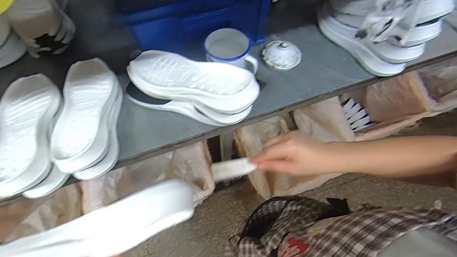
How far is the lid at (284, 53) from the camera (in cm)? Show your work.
Opposite edges: (261, 55), (302, 55)
Real span across the line of sight ≈ 10.8 cm
Span in the image = 302 - 261 = 41 px
Focal length ≈ 210 px
Depth = focal length · real span / span in the image = 210 · 10.8 / 41 = 55.3 cm
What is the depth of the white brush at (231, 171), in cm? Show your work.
Opposite edges: (212, 175), (256, 165)
Real span across the line of sight ≈ 7.8 cm
Span in the image = √((256 - 212)² + (175 - 165)²) = 45 px
Depth = focal length · real span / span in the image = 210 · 7.8 / 45 = 36.4 cm
